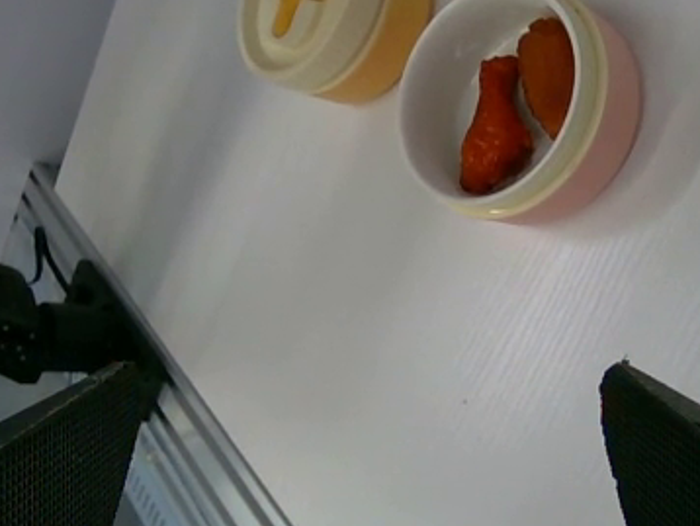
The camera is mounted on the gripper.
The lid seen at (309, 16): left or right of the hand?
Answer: left
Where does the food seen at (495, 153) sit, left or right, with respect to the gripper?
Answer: right
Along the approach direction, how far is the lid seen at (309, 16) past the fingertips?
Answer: 32.2 centimeters
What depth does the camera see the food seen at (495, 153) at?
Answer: 37.5 centimeters
